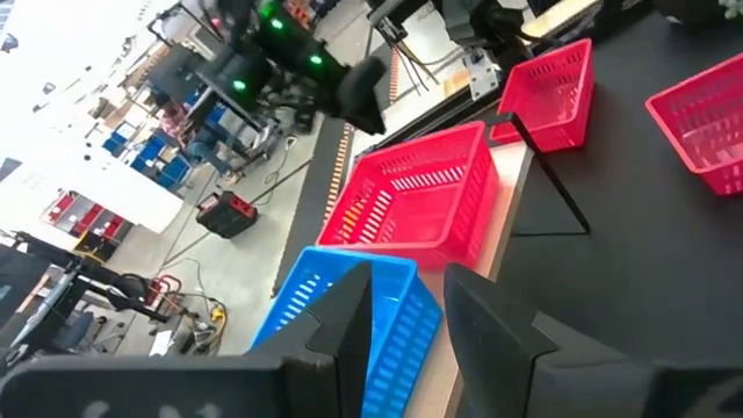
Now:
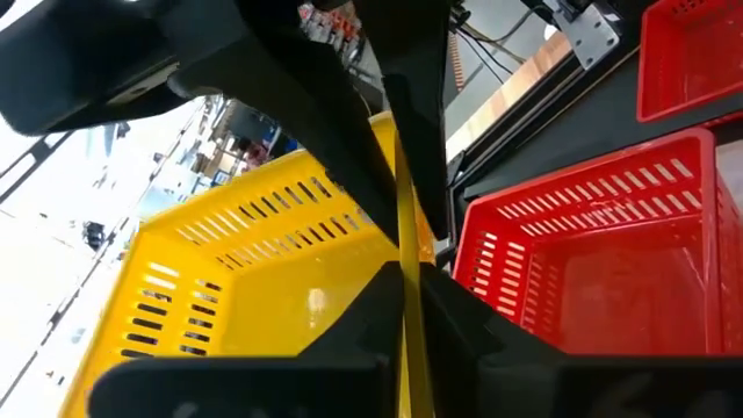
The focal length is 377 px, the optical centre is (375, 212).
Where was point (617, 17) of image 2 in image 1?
[498, 68]
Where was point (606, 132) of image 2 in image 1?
hidden
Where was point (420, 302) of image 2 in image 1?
on the gripper
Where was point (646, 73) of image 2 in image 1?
[503, 108]
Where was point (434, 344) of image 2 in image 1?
on the gripper
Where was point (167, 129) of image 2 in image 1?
[69, 61]
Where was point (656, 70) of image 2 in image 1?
[510, 108]
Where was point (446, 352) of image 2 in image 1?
on the gripper
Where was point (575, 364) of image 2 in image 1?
on the gripper
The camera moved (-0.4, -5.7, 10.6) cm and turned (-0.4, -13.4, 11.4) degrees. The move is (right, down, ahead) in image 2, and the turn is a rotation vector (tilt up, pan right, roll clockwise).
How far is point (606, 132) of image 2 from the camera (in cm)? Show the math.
Match in image 1: hidden, so can't triangulate
Depth: about 44.9 cm
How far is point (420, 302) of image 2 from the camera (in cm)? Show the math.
Match in image 1: it moves with the camera, so can't triangulate
Depth: about 9.1 cm
